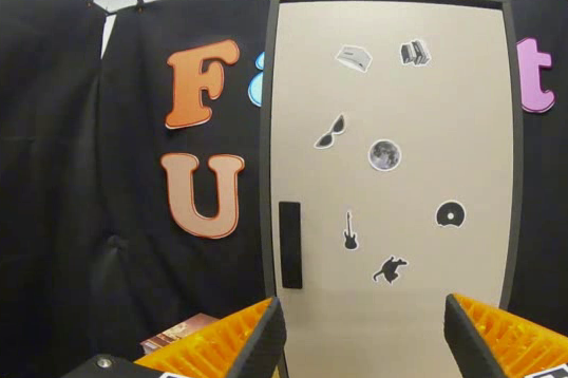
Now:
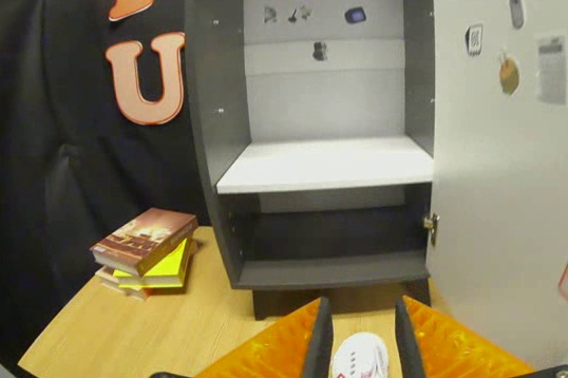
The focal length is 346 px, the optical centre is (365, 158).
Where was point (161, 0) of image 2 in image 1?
[218, 116]
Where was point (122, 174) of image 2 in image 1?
[172, 277]
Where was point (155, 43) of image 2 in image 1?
[212, 162]
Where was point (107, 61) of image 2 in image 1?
[162, 168]
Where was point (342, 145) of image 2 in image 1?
hidden
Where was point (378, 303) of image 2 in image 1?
out of view
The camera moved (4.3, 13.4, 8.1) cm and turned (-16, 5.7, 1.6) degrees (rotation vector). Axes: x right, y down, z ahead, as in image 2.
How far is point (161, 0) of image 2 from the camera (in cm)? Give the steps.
Same point in image 1: (218, 116)
Lens distortion: too large to triangulate
Estimated depth ≈ 80.7 cm
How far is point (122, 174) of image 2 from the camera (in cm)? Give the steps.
Same point in image 1: (172, 277)
Lens distortion: too large to triangulate
Estimated depth ≈ 97.7 cm
